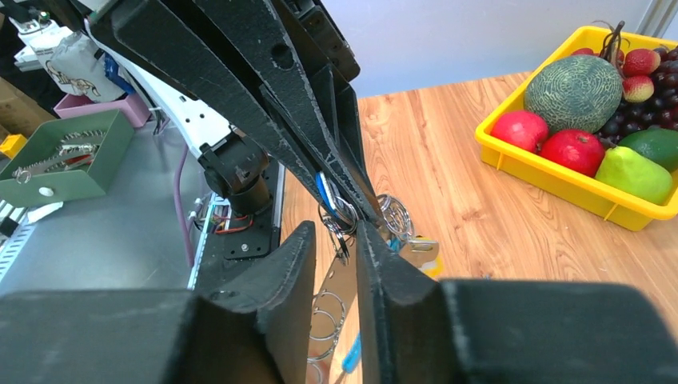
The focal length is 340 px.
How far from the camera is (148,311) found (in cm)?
3.3

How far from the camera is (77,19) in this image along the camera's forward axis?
379 millimetres

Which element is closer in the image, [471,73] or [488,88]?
[488,88]

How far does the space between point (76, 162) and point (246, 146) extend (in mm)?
450

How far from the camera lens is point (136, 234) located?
57.1 centimetres

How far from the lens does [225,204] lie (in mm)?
582

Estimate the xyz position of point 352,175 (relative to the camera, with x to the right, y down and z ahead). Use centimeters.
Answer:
(0.7, -0.6, 14.5)

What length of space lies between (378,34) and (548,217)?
1.444ft

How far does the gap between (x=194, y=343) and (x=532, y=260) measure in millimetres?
484

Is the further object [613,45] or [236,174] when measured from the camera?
[613,45]

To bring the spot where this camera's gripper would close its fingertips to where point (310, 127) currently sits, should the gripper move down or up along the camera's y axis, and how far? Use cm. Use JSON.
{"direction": "up", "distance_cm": 4.3}

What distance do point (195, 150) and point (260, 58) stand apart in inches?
13.77

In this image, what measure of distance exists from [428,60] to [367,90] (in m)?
0.137

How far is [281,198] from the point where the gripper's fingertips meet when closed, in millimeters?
428

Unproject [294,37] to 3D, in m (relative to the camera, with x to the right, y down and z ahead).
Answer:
(-0.017, -0.065, 0.145)

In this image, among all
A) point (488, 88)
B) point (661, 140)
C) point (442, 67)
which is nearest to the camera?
point (661, 140)

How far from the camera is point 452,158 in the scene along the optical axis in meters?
0.565

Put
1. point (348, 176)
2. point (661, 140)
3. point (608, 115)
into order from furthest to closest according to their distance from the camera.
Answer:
point (608, 115), point (661, 140), point (348, 176)

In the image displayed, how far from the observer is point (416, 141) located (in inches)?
23.82

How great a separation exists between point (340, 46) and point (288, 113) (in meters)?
0.054

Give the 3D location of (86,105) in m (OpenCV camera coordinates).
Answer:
(-0.536, -0.183, 0.732)

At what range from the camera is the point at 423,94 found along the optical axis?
2.251 ft

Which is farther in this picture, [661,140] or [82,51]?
[82,51]

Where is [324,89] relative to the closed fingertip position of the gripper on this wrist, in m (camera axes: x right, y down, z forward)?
(0.001, -0.065, 0.012)

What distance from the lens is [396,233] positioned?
0.161 meters

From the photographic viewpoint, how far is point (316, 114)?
0.439 feet

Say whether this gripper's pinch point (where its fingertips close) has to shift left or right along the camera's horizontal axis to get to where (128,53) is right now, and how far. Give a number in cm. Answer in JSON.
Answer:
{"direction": "left", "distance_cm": 7.1}
